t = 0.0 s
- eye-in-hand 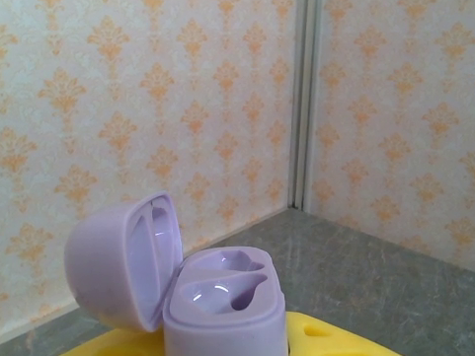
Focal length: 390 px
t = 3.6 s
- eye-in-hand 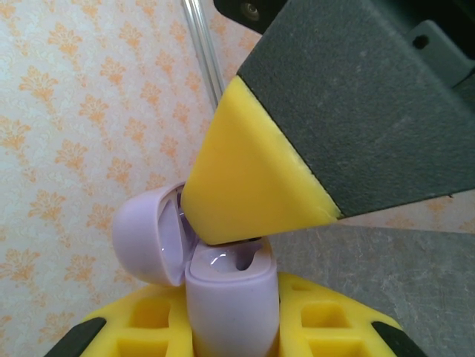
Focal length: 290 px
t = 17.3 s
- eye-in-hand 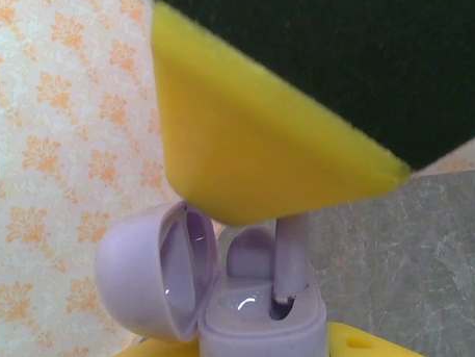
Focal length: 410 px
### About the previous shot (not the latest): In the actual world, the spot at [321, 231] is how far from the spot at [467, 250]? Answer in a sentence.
Measured in 3D, the distance from the spot at [321, 231] to the spot at [467, 250] is 276 millimetres.

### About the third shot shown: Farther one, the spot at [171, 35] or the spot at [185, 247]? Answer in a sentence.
Of the spot at [171, 35] and the spot at [185, 247], the more distant from the viewpoint is the spot at [185, 247].

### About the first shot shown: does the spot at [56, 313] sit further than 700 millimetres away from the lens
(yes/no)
No

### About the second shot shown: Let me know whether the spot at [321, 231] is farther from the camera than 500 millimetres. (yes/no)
Yes

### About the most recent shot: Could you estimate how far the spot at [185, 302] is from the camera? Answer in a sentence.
Measured from the camera, the spot at [185, 302] is 69 millimetres away.

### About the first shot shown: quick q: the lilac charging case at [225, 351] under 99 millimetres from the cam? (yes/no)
Yes

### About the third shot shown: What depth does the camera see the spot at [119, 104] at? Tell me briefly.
The depth of the spot at [119, 104] is 672 millimetres.

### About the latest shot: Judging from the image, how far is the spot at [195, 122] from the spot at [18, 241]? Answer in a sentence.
A string stretched from the spot at [195, 122] to the spot at [18, 241] would measure 550 millimetres.

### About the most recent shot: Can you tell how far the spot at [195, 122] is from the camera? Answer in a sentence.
Seen from the camera, the spot at [195, 122] lies at a depth of 54 millimetres.

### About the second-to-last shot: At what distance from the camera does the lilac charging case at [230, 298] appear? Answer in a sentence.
The scene depth at the lilac charging case at [230, 298] is 54 millimetres.

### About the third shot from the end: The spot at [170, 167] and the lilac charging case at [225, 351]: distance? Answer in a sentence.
Between the spot at [170, 167] and the lilac charging case at [225, 351], the distance is 591 millimetres.

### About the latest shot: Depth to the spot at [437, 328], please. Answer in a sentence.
Along the camera's viewing axis, the spot at [437, 328] is 400 millimetres out.

